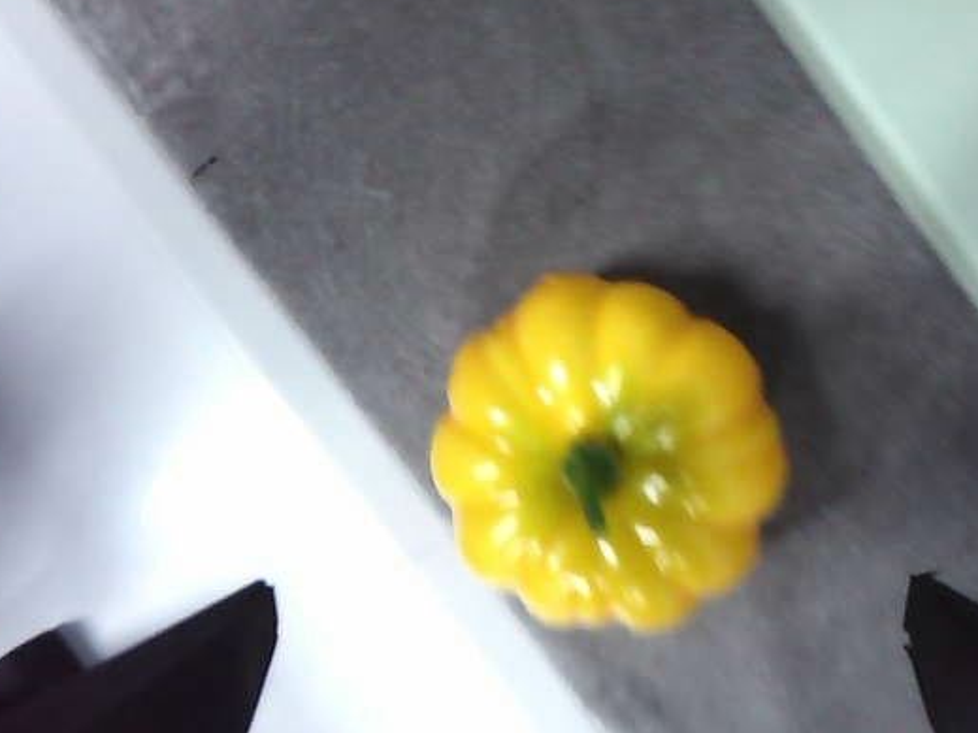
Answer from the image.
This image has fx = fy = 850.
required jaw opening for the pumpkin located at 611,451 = 74 mm
